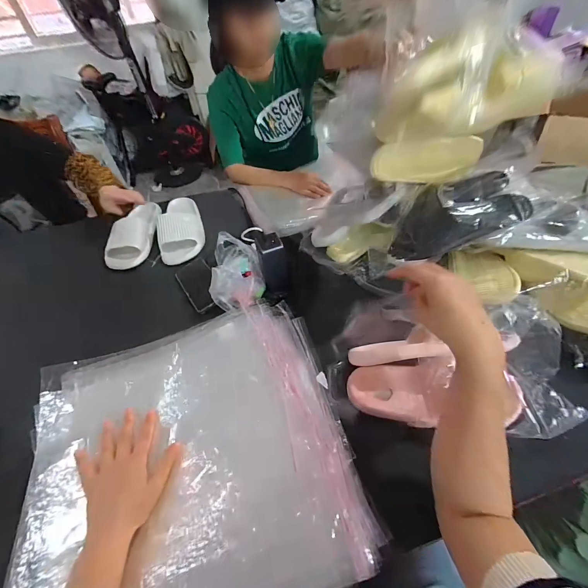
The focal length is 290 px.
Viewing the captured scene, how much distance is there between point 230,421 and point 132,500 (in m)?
0.157

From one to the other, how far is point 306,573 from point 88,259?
4.188ft

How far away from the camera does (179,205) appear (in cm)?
88.0

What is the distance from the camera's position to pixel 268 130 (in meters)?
1.020

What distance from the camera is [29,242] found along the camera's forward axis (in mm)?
1017

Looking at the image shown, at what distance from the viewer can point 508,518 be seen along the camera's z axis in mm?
311

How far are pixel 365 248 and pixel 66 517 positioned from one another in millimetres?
684

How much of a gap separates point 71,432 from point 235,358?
27.4 cm

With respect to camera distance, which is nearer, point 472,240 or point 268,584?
point 268,584

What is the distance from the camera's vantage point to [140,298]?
30.42 inches

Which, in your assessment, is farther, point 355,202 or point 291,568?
point 355,202

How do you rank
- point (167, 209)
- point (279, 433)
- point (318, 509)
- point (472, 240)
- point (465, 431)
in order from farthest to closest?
point (167, 209) → point (472, 240) → point (279, 433) → point (318, 509) → point (465, 431)

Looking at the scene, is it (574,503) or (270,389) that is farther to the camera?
(574,503)

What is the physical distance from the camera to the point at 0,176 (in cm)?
91.8

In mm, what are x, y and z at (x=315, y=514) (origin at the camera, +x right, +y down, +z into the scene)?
(28, 286, 370)

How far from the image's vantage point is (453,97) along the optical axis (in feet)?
1.241

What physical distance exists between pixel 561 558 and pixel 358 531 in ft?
3.149

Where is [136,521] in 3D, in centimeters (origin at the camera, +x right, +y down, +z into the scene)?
(-20.9, 30.3, 38.0)

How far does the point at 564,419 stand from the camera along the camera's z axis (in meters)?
0.401

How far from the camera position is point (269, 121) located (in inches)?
39.61

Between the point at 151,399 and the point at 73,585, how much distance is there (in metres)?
0.220

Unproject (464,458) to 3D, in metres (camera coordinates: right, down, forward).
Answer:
(0.191, 0.185, 0.321)

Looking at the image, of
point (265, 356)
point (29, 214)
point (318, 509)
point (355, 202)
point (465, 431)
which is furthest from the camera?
point (29, 214)
